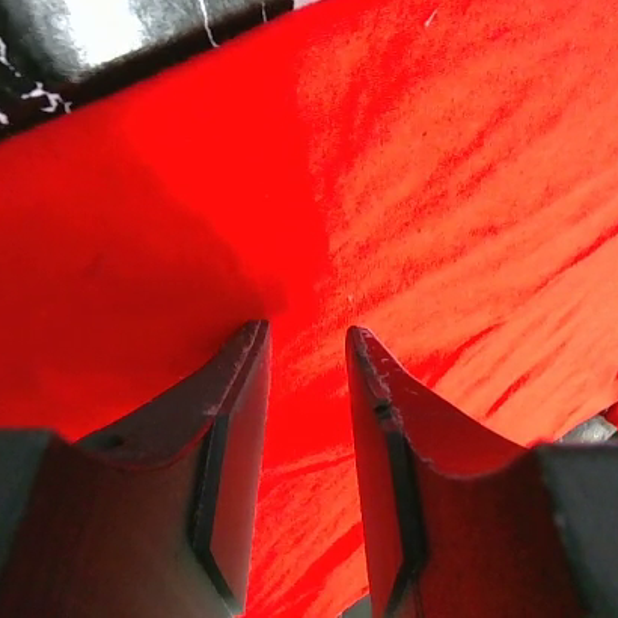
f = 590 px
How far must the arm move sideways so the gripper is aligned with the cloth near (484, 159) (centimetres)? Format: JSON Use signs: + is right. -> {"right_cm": 5.2}
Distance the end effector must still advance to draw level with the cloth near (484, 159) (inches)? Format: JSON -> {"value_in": 2.1}
